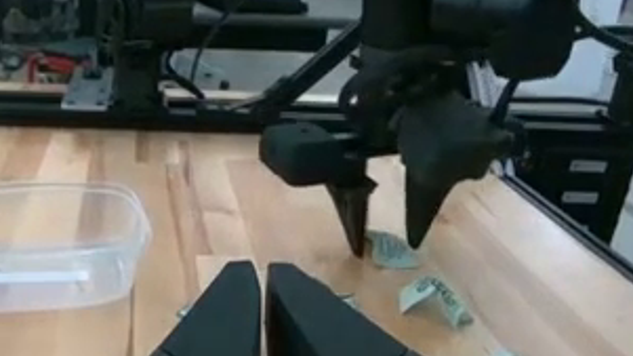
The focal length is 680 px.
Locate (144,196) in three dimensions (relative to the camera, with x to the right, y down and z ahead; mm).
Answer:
(-140, 15, 537)

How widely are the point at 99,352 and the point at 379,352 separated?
11.66 inches

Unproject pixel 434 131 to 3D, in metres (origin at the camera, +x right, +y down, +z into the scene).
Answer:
(0.067, -0.027, 0.418)

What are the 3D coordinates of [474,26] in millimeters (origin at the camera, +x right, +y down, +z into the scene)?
(86, -85, 400)

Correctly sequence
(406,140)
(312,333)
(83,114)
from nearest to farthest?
(312,333) → (406,140) → (83,114)

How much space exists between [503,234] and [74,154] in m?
0.371

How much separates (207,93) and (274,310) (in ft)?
2.298

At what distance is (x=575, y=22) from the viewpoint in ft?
1.307

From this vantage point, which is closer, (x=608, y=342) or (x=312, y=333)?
(x=312, y=333)

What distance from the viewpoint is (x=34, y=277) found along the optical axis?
37.7 cm

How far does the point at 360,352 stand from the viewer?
0.248ft

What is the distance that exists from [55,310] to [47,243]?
0.102 meters

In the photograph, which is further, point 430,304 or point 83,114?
point 83,114

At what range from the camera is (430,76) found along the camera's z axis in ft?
1.413

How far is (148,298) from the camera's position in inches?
15.51

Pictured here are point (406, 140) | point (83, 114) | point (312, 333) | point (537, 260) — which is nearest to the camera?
point (312, 333)

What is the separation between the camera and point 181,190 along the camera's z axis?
0.552 meters

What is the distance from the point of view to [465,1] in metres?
0.398

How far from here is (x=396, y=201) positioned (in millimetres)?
607

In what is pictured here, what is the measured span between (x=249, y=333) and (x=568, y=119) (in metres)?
0.854

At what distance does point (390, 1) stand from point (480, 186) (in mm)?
286

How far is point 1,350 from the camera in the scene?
32.6 centimetres

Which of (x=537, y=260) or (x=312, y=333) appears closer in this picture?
(x=312, y=333)
